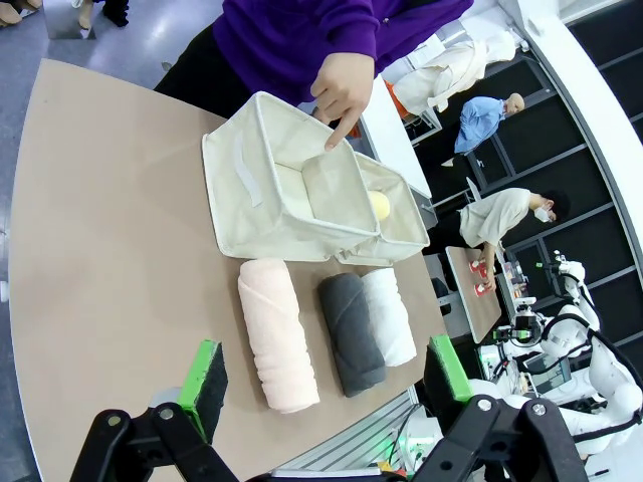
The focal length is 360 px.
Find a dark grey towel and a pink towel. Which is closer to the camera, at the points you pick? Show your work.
Dark grey towel: at (358, 356), depth ~ 60.4 cm
Pink towel: at (266, 291), depth ~ 48.8 cm
Compare the depths: 48.8 < 60.4
Closer: pink towel
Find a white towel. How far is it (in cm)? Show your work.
Location: (389, 315)
Edges: (377, 270), (399, 364)
Apparent size = sqrt((399 - 377)**2 + (364 - 270)**2) = 97 px
Real size ~ 20.7 cm
Depth = focal length * real size / apparent size = 360 * 20.7 / 97 = 76.8 cm
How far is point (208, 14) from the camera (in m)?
2.250
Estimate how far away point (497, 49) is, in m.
2.096
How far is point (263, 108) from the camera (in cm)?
55.7
